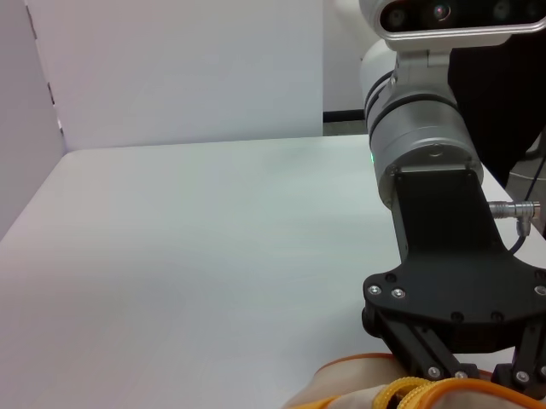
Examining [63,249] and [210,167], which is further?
[210,167]

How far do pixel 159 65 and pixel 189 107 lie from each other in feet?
0.251

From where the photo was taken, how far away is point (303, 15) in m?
0.751

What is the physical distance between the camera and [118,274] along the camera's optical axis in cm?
55.2

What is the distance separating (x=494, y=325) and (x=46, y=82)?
0.735 m

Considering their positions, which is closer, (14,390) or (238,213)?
(14,390)

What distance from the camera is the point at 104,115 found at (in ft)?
2.629

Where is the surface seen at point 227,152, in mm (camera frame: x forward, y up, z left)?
(786, 82, 61)

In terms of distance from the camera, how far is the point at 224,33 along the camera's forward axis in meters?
0.755

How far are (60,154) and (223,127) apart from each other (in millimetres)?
252

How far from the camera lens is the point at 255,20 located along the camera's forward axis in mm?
750

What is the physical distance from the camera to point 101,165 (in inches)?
30.35

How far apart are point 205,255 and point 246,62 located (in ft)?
1.117

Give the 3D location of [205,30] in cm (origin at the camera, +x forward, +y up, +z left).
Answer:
(75.1, 25.5, 8.9)

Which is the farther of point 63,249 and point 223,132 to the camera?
point 223,132

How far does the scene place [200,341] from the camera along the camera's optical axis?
18.29 inches

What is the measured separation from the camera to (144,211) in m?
0.656
